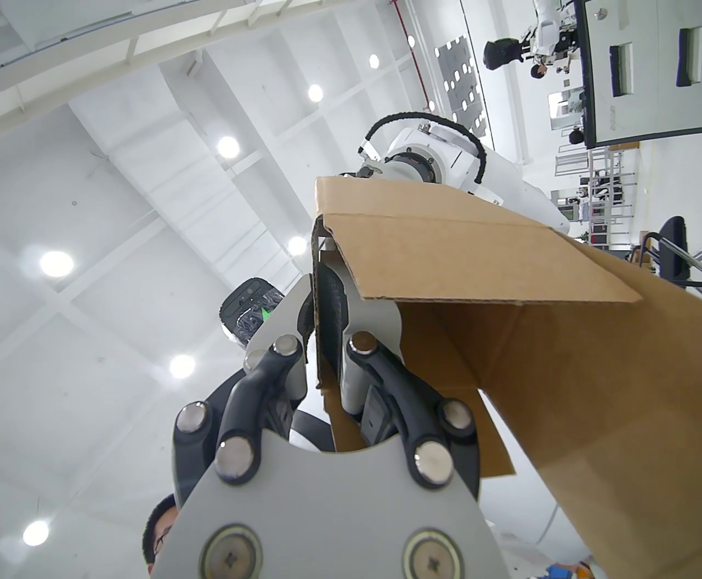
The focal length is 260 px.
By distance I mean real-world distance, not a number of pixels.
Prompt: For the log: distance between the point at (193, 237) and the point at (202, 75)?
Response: 234 cm

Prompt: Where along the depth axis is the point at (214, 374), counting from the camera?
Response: 378 cm

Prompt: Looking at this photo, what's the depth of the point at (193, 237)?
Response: 313 cm

